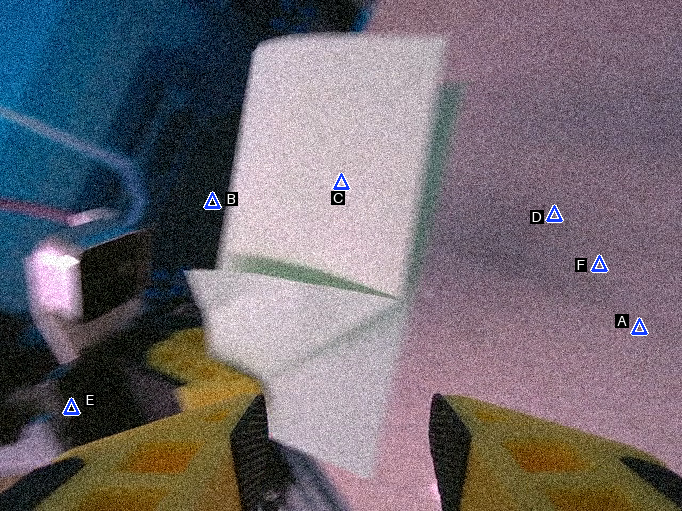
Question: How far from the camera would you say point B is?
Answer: 78.3 cm.

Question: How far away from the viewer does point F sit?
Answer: 33.9 cm.

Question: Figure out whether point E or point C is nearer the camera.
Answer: Point C.

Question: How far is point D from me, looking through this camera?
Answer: 38.1 cm.

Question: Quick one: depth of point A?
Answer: 30.4 cm.

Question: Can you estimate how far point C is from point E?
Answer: 16.7 cm.

